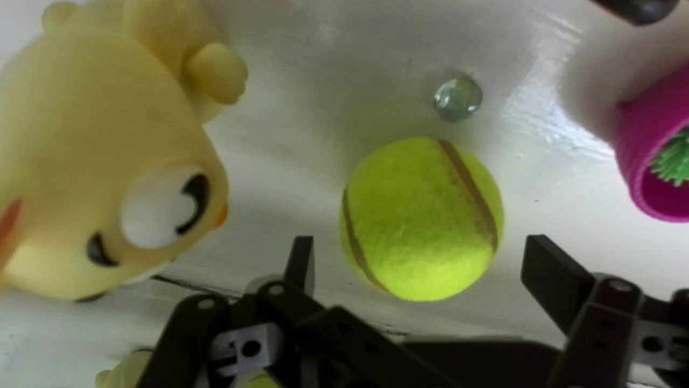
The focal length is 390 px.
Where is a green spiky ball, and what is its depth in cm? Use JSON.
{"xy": [670, 160], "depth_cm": 14.0}
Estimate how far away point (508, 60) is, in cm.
14.7
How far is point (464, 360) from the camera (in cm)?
8.9
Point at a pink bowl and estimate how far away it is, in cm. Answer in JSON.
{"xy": [656, 115], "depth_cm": 13.5}
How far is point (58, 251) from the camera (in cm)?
7.0
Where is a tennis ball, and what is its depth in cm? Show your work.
Position in the image: (422, 216)
Edge pixels: (348, 183), (494, 254)
Size in pixels = sqrt((494 - 348)^2 + (254 - 183)^2) = 162 px
Physical size: about 5.6 cm
Distance = focal length * physical size / size in pixels = 390 * 5.6 / 162 = 13.5 cm
